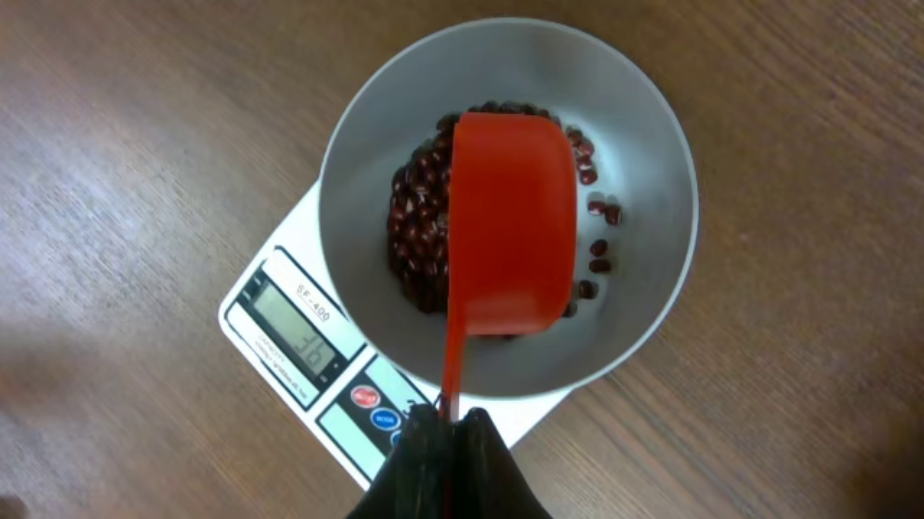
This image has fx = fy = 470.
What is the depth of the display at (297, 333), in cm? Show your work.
Actual size ≈ 5.0 cm
Edges: (260, 291), (325, 364)
Size in pixels = √((325 - 260)² + (364 - 291)²) = 98 px
Distance from the camera = focal length × actual size / size in pixels = 470 × 5.0 / 98 = 24.0 cm
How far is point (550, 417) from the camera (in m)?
0.228
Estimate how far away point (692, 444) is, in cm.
21.6
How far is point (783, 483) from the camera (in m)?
0.208
